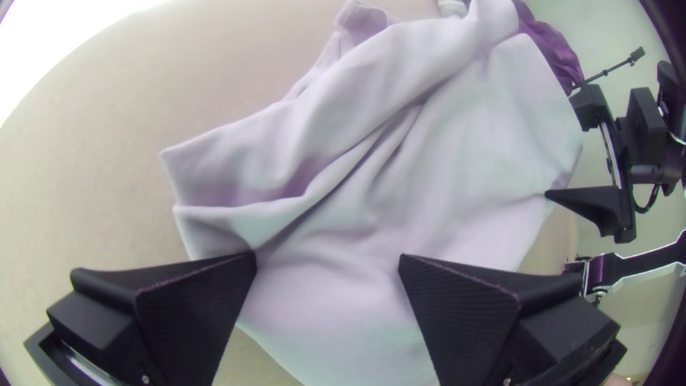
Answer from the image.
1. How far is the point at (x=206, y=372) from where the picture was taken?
6.1 cm
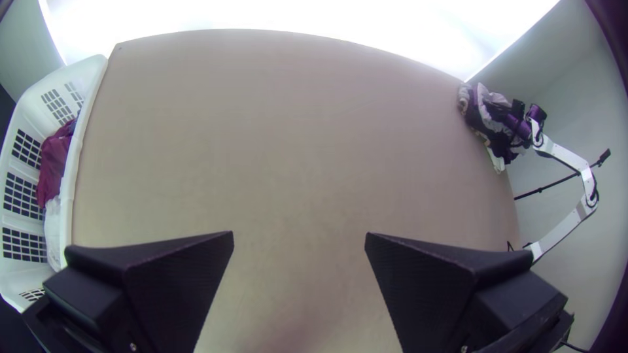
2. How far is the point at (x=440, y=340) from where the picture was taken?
4.0 cm
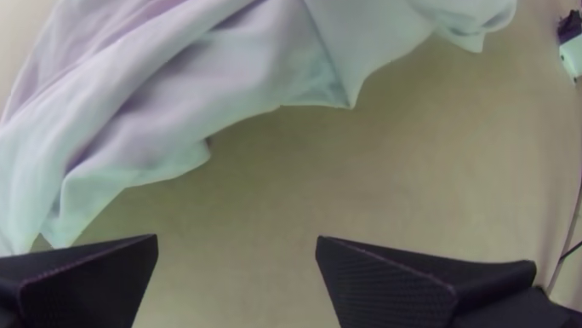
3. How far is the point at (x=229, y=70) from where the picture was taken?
12.5 cm
